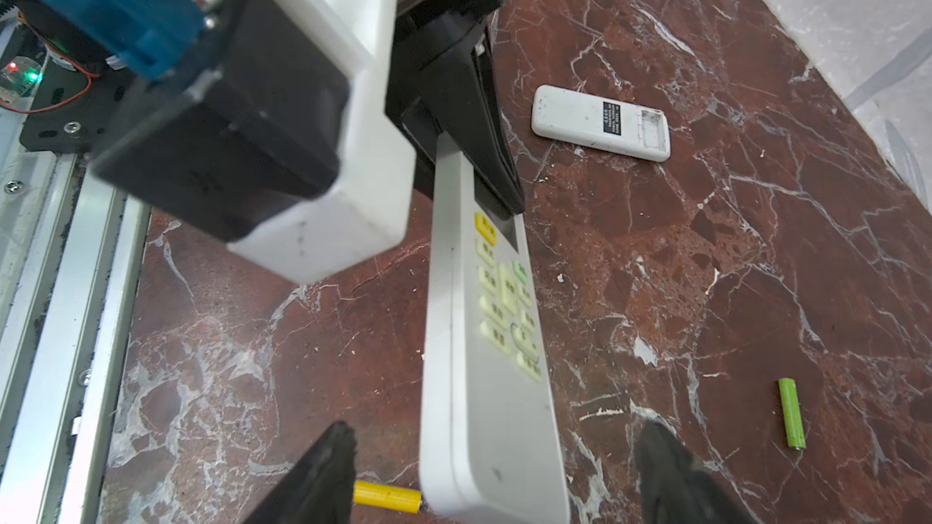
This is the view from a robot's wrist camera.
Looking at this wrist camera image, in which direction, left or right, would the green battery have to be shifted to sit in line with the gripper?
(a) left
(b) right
a
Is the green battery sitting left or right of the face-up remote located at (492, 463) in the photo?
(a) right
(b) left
a
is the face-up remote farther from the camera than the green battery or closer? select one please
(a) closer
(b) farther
a
